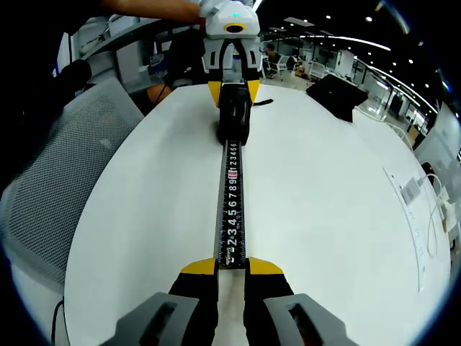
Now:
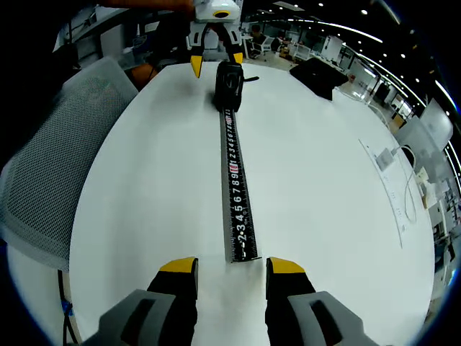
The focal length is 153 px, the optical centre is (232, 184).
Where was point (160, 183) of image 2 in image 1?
[150, 231]
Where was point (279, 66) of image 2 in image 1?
[296, 86]
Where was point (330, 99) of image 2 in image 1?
[350, 121]
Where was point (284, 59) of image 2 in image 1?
[300, 78]
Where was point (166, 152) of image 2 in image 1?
[160, 194]
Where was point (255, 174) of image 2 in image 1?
[259, 229]
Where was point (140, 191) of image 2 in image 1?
[130, 237]
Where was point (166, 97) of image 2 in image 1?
[171, 124]
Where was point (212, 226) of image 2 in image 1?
hidden
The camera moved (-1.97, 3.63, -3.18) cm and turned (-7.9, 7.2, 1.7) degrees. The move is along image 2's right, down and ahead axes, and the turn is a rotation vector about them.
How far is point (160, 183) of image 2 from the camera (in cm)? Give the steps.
Match in image 1: (150, 231)
Lens distortion: too large to triangulate
Estimated depth ≈ 16.9 cm
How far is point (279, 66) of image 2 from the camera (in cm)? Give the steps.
Match in image 1: (296, 86)
Lens distortion: too large to triangulate
Estimated depth ≈ 293.3 cm
